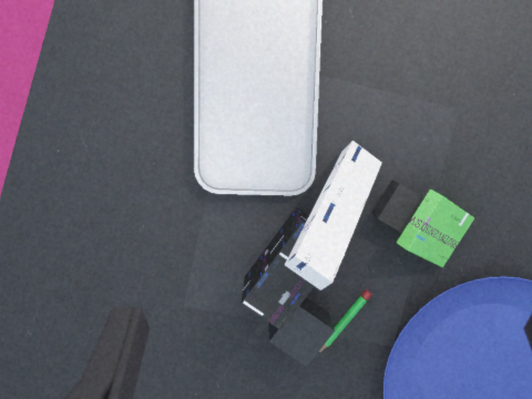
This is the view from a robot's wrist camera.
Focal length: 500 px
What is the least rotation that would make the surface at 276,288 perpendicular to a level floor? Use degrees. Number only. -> 90
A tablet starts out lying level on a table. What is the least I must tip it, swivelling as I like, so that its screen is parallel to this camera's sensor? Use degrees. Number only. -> 9
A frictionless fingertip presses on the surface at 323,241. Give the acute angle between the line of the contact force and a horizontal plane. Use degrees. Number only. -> 44
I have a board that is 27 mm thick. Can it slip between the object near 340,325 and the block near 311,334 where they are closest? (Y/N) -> N
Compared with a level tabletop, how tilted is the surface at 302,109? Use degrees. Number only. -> 0
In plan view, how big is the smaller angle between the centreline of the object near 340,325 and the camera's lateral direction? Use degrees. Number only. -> 52
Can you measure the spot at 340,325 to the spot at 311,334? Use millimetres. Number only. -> 56
